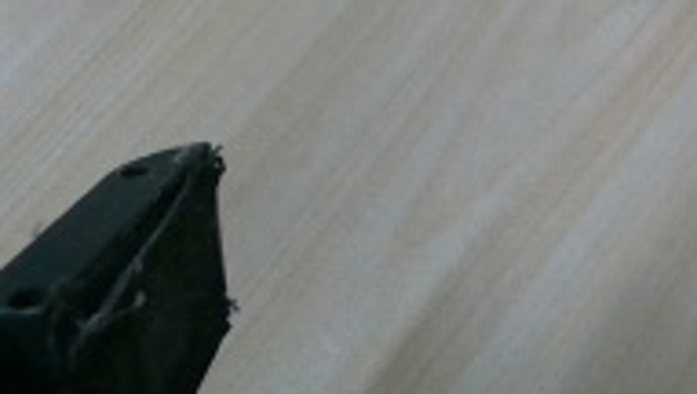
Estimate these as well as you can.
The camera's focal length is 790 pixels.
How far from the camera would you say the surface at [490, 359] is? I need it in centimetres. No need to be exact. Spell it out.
Twelve centimetres
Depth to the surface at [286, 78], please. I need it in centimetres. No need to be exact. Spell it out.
Sixteen centimetres
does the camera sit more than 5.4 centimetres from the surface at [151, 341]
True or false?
True
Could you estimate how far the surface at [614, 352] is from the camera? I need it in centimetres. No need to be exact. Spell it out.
Twelve centimetres
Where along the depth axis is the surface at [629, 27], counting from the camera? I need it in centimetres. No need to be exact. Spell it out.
Fourteen centimetres
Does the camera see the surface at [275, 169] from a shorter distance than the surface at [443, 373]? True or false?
False
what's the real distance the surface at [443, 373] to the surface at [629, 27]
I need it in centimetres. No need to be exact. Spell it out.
Seven centimetres
